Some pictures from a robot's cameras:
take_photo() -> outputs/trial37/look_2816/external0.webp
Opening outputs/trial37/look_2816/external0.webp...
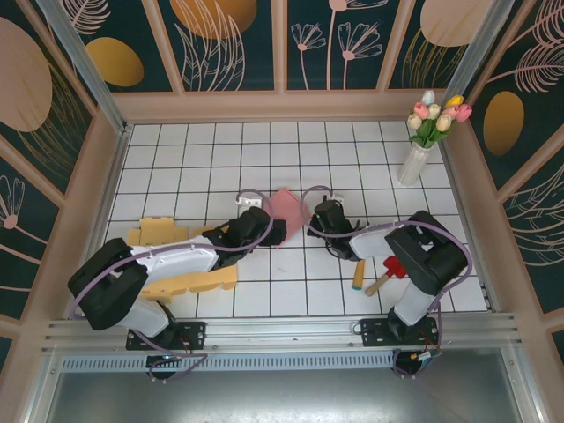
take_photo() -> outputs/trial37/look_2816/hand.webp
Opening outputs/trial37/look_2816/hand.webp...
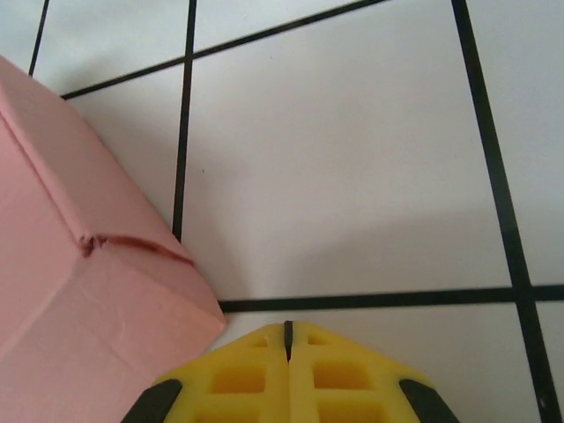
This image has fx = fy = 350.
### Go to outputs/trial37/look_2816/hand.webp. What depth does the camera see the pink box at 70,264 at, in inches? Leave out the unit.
3.1

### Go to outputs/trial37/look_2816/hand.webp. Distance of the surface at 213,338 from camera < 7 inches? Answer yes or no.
Yes.

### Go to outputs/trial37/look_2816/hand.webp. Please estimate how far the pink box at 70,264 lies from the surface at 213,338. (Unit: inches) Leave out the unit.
1.8

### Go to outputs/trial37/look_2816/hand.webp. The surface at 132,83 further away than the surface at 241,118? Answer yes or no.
Yes.

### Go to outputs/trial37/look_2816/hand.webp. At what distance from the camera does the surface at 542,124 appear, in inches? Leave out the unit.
3.6

